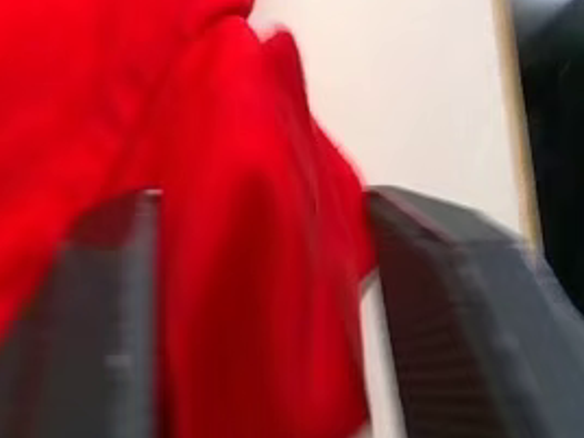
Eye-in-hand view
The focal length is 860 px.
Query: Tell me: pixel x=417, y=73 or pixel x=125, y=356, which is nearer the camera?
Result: Pixel x=125, y=356.
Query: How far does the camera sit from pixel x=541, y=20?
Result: 44.1 centimetres.
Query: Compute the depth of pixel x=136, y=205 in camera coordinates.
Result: 8.5 centimetres.
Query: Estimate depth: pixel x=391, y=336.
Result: 9.0 centimetres.
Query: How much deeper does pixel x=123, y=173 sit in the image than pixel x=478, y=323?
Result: 3.7 centimetres.
